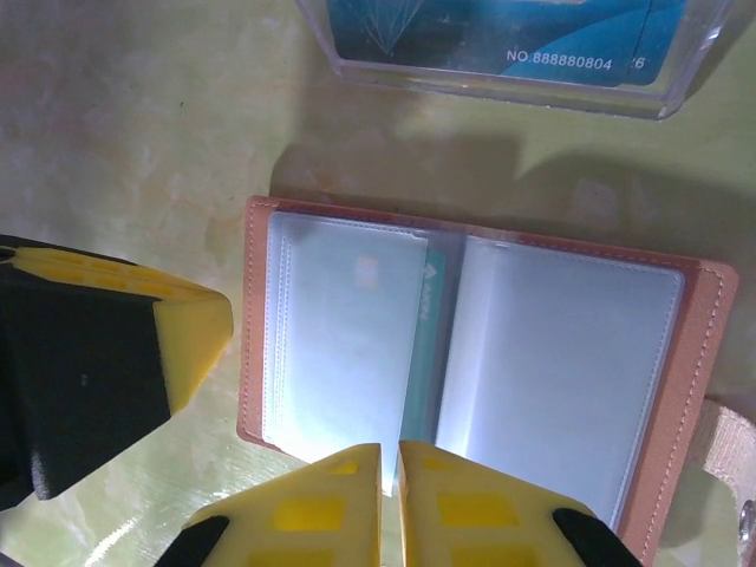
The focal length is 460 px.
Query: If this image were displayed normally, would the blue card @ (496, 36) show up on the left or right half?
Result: right
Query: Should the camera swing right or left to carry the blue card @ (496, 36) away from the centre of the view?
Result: left
